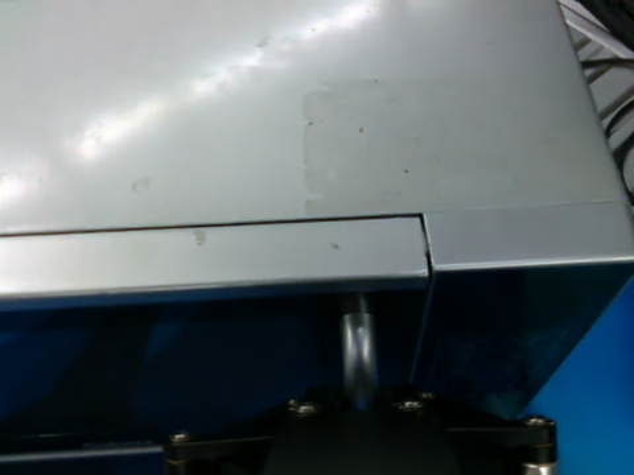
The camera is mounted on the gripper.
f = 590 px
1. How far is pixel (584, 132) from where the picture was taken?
22.3 cm
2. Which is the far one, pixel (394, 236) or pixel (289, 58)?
pixel (289, 58)
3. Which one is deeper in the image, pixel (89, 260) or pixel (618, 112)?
pixel (618, 112)
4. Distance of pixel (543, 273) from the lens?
20.2 cm
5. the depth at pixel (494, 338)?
24.8 cm
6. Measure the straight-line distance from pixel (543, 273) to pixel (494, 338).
5.5 cm
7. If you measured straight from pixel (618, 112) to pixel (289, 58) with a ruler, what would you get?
45.3 cm
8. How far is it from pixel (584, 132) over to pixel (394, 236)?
8.8 cm
